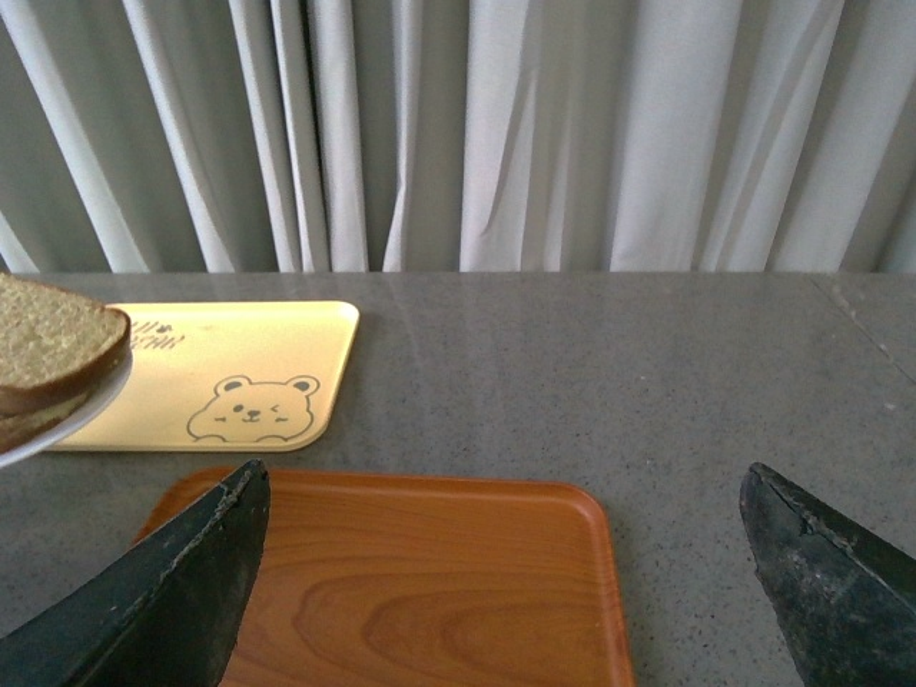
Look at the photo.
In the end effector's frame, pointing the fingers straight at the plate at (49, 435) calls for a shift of 0.227 meters to the left and 0.121 meters down.
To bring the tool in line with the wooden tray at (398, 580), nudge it left.
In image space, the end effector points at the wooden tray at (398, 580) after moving down.
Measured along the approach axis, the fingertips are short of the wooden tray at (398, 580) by 0.156 meters.
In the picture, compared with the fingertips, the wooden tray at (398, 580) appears lower.
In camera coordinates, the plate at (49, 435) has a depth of 0.302 meters.
